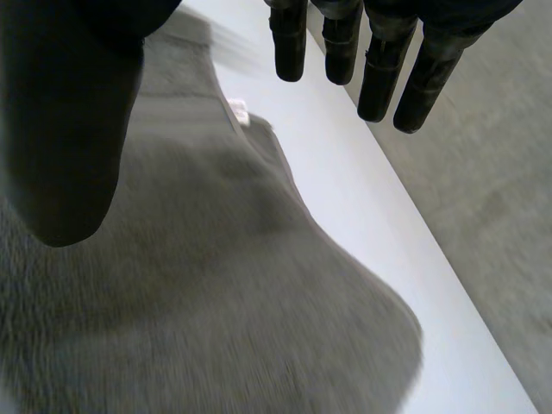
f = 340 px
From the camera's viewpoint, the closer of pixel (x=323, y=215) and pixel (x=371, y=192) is pixel (x=323, y=215).
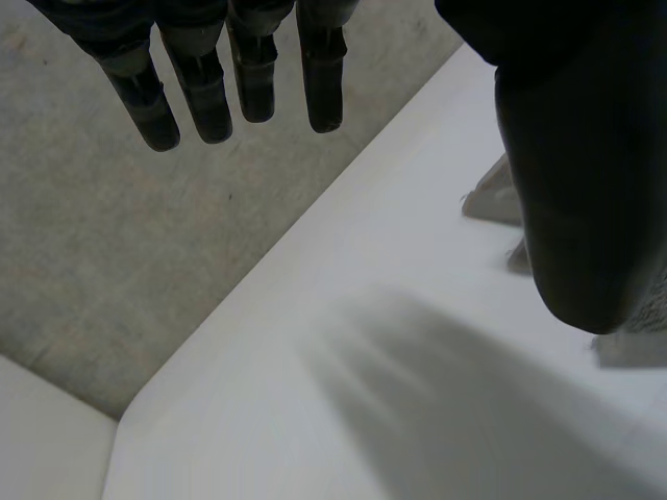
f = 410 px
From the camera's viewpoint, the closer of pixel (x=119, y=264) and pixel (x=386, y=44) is pixel (x=119, y=264).
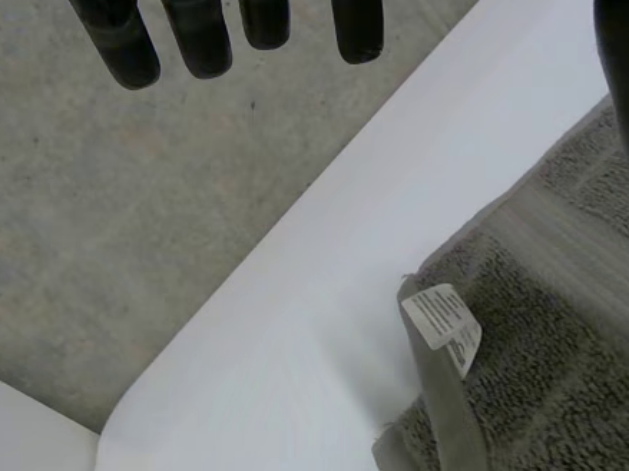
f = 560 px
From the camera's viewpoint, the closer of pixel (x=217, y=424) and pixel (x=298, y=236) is pixel (x=217, y=424).
